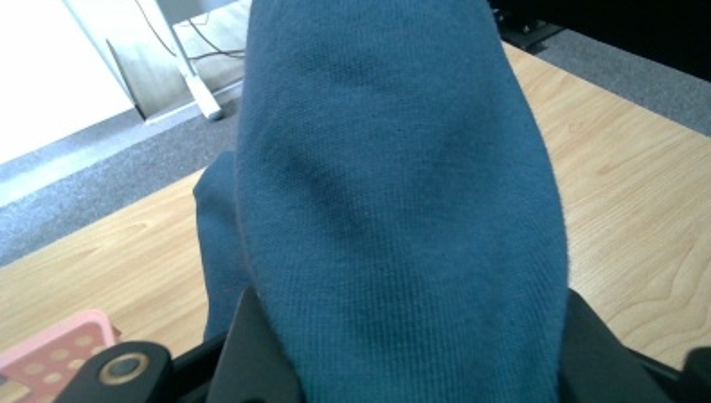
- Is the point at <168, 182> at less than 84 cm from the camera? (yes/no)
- no
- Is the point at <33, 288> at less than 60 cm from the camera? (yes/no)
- yes
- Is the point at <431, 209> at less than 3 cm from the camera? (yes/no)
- no
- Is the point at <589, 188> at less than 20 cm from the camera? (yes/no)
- no
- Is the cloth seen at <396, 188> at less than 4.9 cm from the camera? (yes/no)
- no
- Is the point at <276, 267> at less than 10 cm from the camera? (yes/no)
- yes
